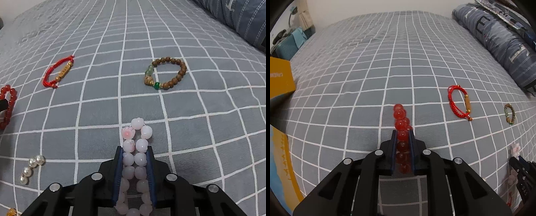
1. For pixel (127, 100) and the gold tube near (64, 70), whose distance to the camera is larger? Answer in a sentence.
The gold tube near (64, 70) is the farther one.
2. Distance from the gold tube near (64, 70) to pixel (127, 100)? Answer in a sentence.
It comes to 12.7 cm.
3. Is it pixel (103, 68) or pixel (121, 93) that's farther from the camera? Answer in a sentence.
Pixel (103, 68) is further.
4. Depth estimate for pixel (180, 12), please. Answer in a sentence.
It's about 38.4 cm away.
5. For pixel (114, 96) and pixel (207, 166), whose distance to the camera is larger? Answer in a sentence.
The farther one is pixel (114, 96).
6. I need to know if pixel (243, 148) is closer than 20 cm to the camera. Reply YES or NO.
YES.
